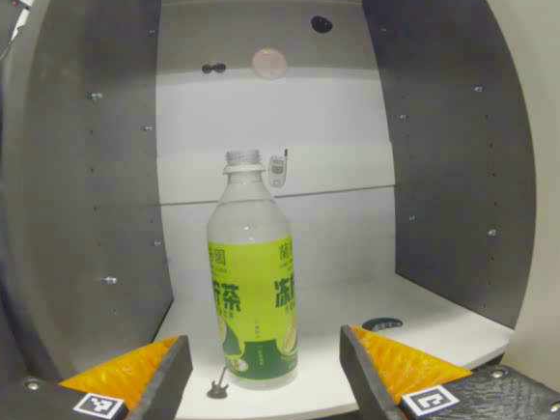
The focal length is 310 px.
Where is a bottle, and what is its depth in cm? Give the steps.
Pixel: (248, 225)
Edges: (211, 273), (293, 265)
Size in the image = sqrt((293 - 211)**2 + (273 - 265)**2) = 82 px
Real size ~ 5.8 cm
Distance from the camera = focal length * real size / size in the image = 310 * 5.8 / 82 = 21.9 cm
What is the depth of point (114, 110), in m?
0.273
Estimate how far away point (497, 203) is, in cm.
23.7
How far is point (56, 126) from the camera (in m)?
0.167
